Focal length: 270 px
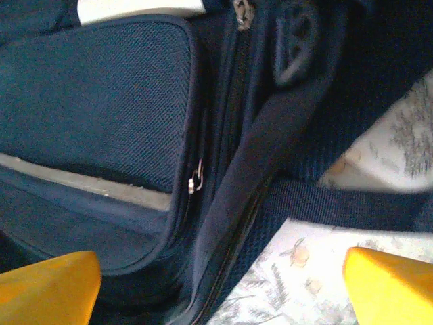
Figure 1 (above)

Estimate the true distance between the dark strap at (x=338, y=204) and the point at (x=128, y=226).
4.8 inches

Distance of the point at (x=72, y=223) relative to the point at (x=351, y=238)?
7.1 inches

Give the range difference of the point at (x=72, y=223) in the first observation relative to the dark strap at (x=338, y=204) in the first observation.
1.4 inches

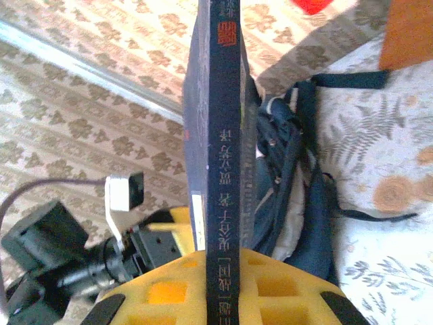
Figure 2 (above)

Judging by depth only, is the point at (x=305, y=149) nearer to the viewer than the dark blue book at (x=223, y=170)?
no

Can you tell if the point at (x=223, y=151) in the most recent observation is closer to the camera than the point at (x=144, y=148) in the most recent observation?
yes

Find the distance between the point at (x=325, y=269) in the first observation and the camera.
6.3 inches

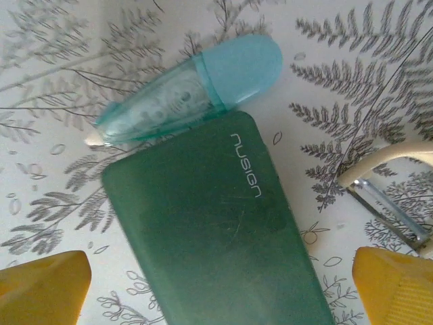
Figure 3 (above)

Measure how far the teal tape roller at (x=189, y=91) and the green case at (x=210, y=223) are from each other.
2.2 inches

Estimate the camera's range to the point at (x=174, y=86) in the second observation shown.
32.0 inches

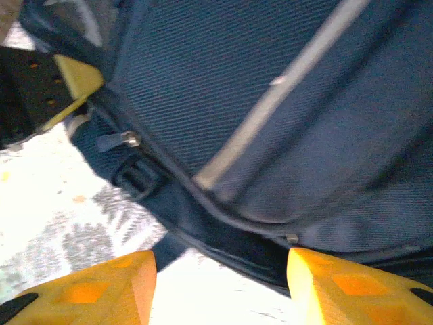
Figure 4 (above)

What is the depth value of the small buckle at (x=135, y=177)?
8.9 inches

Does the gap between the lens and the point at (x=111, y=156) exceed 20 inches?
no

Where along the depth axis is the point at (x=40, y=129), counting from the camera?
7.5 inches

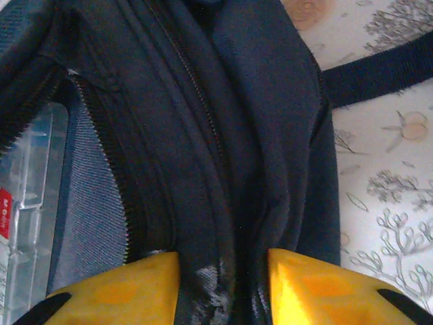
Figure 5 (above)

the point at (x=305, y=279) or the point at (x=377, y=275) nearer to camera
the point at (x=305, y=279)

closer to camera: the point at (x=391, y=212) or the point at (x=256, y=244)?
the point at (x=256, y=244)

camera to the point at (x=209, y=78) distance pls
4.2 inches

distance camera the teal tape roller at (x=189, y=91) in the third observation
4.5 inches

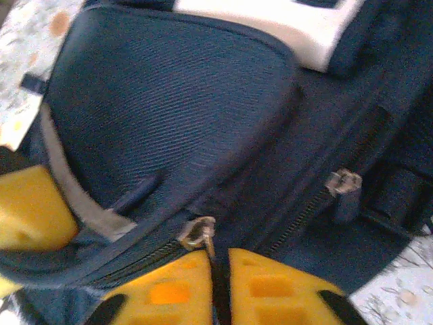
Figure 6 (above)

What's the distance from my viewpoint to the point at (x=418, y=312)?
7.0 inches

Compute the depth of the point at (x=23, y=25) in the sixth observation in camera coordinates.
16.7 inches

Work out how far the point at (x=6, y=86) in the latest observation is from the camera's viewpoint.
16.4 inches

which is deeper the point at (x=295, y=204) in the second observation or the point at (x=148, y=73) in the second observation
the point at (x=148, y=73) in the second observation

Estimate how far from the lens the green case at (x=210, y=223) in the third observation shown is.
4.2 inches

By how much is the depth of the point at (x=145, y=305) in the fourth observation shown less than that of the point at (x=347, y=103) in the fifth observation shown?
2.8 inches

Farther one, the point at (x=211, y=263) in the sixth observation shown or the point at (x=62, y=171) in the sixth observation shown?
the point at (x=62, y=171) in the sixth observation shown

